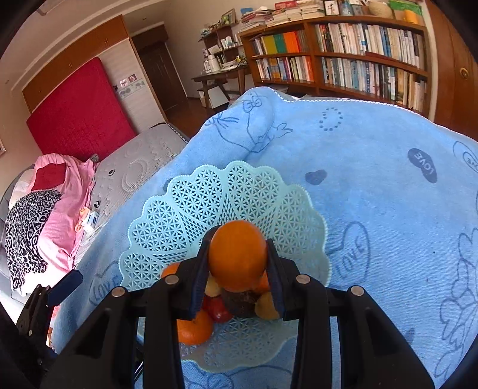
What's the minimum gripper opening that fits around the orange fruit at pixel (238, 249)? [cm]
3.3 centimeters
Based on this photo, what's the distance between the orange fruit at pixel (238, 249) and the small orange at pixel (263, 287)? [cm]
7.2 centimeters
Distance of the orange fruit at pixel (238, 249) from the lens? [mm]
96 millimeters
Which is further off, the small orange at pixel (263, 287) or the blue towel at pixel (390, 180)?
the blue towel
